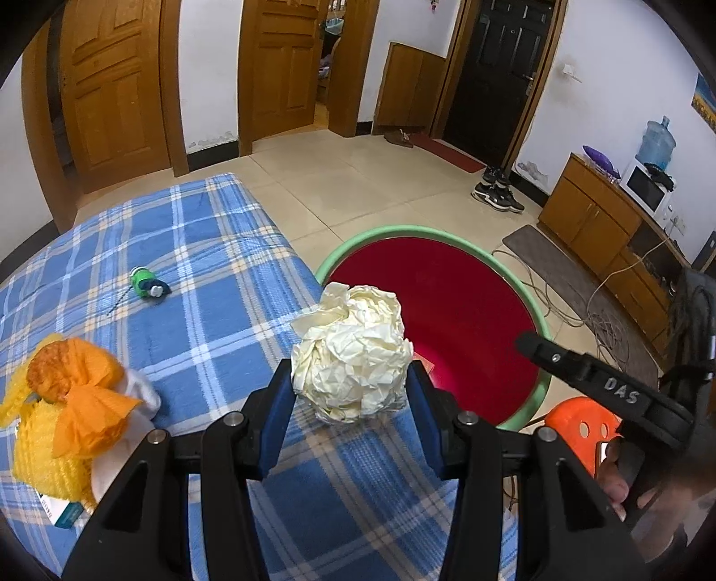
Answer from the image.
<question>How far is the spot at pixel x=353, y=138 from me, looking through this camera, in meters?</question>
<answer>1.973 meters</answer>
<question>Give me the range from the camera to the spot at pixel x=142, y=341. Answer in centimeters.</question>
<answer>15.8 centimeters</answer>
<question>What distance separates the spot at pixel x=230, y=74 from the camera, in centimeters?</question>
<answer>107.9 centimeters</answer>
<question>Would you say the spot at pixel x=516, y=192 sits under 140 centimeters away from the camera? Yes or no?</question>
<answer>no</answer>
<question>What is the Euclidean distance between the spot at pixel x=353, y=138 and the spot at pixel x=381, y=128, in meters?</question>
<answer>0.344 meters</answer>
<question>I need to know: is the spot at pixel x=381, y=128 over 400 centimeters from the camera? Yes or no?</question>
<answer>no</answer>
